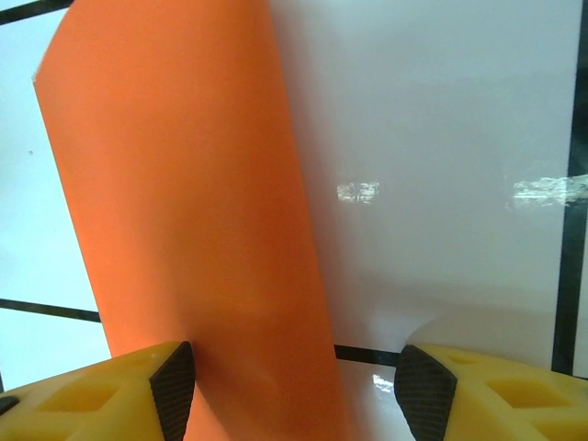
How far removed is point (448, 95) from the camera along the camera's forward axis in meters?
0.074

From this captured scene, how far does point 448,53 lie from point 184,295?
82mm

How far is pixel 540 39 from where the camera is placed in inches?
2.63

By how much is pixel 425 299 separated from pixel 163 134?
0.073 metres

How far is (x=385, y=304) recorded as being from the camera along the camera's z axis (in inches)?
3.42

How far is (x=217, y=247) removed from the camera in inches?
3.30

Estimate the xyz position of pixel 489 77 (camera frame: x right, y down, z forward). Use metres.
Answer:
(0.038, -0.029, 0.071)

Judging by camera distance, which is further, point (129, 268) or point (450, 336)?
point (129, 268)

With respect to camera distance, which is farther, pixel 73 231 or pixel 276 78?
pixel 73 231

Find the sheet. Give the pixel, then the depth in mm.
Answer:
(184, 184), 86 mm

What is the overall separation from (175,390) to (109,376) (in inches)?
0.65

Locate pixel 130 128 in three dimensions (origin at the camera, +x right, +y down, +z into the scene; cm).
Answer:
(-4.2, -2.5, 9.3)

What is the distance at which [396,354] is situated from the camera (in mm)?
88

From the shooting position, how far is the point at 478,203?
2.98 inches

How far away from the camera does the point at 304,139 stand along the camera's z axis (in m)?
0.086

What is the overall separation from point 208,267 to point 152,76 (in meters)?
0.047

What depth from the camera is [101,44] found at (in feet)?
0.300
